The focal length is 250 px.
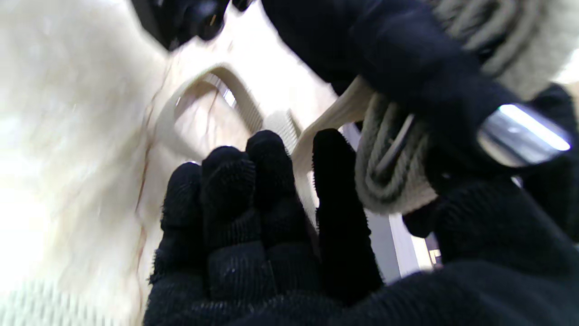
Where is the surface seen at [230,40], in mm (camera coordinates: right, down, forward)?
(-95, -195, 394)

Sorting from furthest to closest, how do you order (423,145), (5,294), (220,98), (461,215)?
1. (220,98)
2. (5,294)
3. (423,145)
4. (461,215)

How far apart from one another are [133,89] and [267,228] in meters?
0.204

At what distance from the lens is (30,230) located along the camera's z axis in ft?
0.431

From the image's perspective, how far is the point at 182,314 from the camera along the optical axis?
6.7 cm

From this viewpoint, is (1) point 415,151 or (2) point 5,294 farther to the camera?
(2) point 5,294

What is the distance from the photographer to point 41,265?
0.427 ft

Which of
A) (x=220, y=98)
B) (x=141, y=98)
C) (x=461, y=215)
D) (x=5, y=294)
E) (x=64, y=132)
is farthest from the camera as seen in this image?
(x=220, y=98)

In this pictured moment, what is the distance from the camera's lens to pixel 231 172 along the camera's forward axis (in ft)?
0.261

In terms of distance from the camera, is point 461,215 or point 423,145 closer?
point 461,215

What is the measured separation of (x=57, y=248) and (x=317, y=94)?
0.670 metres

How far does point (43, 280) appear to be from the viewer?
0.129 m

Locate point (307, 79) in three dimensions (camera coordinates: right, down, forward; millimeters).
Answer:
(51, -229, 682)

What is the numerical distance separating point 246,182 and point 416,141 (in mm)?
60

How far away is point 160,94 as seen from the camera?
0.239m

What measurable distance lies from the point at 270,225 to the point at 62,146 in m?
0.160

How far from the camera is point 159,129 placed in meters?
0.222

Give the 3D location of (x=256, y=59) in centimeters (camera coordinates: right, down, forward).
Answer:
(-6.0, -19.1, 45.5)

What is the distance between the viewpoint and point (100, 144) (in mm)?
177

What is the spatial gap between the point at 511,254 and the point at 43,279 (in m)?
0.199

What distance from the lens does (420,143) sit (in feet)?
0.276

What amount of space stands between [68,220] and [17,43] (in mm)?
122

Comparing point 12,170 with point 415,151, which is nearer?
point 415,151
